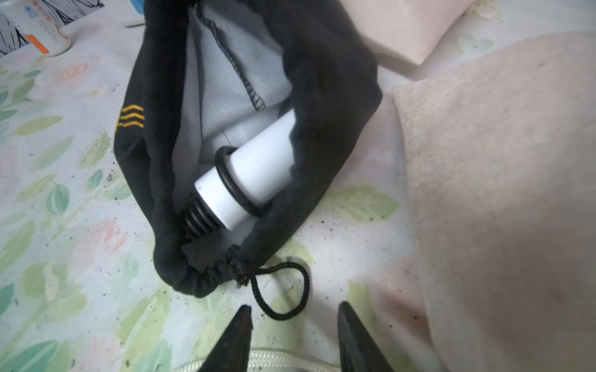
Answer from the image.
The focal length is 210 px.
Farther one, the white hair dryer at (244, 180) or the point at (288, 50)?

The white hair dryer at (244, 180).

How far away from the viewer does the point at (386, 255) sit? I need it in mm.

127 mm.

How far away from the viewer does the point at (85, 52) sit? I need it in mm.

307 mm.

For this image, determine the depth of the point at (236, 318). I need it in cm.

8.2 cm.

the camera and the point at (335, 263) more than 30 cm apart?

No.

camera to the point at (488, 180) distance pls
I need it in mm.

84 mm.

